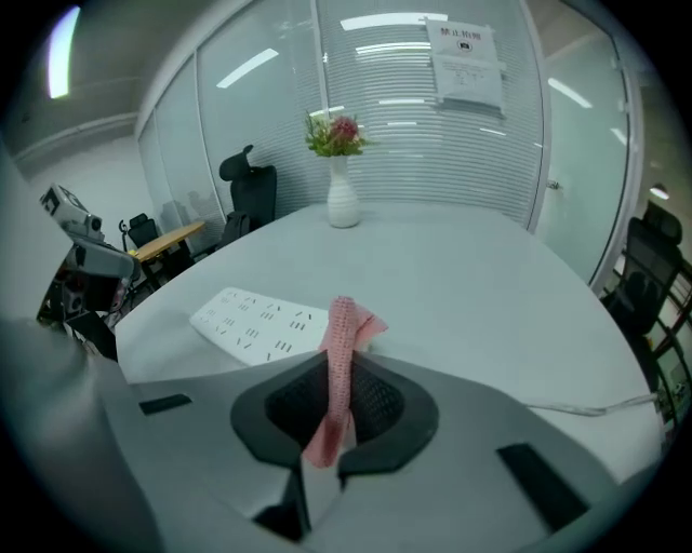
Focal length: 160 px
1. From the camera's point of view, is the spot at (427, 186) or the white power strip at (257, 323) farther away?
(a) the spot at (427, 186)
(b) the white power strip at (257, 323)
(a)
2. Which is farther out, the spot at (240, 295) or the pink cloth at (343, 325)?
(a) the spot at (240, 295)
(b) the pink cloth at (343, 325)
(a)
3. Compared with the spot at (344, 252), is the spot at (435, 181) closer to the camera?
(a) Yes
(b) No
(b)
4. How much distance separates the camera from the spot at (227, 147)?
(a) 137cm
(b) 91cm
(b)
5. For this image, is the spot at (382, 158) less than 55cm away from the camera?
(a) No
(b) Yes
(a)
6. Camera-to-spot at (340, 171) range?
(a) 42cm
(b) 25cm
(a)
